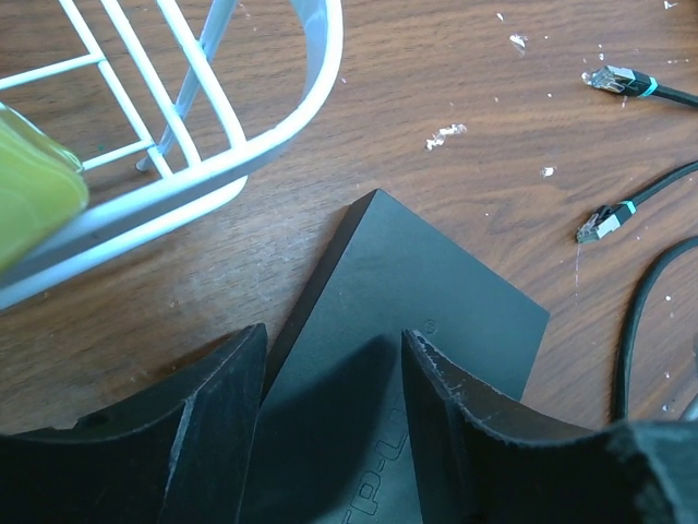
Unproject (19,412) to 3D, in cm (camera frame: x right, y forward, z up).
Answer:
(-10.4, 13.0, -4.5)

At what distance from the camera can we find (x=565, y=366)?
225 mm

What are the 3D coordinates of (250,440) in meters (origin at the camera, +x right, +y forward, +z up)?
(-0.030, 0.121, -0.050)

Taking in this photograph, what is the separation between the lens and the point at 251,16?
0.572 ft

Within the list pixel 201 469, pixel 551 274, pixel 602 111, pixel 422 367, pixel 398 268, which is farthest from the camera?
pixel 602 111

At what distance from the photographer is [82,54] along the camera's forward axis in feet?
0.483

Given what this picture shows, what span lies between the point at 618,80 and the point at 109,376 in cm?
31.2

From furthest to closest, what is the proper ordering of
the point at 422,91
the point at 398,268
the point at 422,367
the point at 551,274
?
the point at 551,274, the point at 422,91, the point at 398,268, the point at 422,367

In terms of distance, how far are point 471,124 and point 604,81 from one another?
11.3 cm

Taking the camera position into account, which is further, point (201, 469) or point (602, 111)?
point (602, 111)

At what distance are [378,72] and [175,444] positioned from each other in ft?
0.589

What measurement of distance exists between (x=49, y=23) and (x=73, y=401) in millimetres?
128

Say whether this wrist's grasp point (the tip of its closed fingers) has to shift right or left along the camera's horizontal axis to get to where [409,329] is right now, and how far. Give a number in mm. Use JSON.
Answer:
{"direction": "right", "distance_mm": 28}

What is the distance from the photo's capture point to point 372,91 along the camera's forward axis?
0.637 ft

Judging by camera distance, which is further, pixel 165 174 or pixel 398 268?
pixel 398 268

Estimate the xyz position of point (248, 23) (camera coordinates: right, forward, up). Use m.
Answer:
(-0.044, 0.173, 0.099)

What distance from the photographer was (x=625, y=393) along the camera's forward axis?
234 millimetres

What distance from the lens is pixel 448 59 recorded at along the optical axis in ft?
0.704

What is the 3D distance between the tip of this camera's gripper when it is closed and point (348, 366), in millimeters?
12

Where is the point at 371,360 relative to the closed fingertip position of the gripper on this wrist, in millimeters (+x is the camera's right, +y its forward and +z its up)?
(14, 5, -10)

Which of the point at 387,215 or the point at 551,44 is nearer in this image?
the point at 387,215

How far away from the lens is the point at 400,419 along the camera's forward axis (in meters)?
0.155

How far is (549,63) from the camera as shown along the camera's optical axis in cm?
24.5

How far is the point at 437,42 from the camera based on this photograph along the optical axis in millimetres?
213

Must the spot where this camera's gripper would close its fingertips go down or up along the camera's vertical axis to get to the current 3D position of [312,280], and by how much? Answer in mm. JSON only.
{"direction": "up", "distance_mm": 19}

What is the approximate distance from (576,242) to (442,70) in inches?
4.73

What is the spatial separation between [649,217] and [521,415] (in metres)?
0.254
